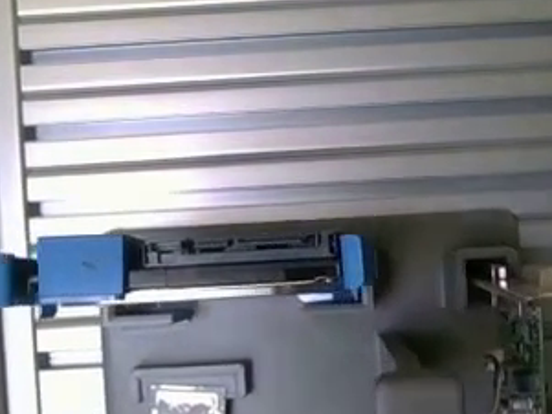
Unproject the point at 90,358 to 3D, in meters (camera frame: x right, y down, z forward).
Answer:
(-0.097, 0.080, 0.385)

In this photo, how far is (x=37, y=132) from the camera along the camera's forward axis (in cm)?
39.6

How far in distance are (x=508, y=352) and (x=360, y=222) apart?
0.101 m

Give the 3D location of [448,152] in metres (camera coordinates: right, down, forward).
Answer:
(0.090, -0.028, 0.375)

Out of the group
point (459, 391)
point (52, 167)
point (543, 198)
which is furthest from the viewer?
point (52, 167)

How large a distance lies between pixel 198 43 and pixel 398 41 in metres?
0.104

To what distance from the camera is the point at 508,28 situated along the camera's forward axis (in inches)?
14.80

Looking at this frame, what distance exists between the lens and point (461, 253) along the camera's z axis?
332 millimetres

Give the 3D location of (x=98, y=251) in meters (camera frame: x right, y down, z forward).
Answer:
(-0.053, 0.014, 0.225)

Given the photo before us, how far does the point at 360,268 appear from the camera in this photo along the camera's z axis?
0.211m

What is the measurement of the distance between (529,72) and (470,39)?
0.035 metres

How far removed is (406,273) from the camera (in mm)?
365

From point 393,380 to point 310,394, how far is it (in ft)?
0.462

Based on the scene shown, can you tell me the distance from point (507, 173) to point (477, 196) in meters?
0.020

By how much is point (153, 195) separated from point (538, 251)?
203mm

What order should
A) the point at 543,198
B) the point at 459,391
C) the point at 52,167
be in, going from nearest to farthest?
the point at 459,391
the point at 543,198
the point at 52,167

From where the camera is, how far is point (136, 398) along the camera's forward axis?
36.4 cm

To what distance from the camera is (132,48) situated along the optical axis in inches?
15.51

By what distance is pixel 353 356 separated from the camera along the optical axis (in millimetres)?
364

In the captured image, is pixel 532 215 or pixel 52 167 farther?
pixel 52 167

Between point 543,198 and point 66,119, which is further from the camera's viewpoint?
point 66,119

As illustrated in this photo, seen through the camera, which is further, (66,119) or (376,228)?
(66,119)

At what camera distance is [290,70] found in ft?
1.264
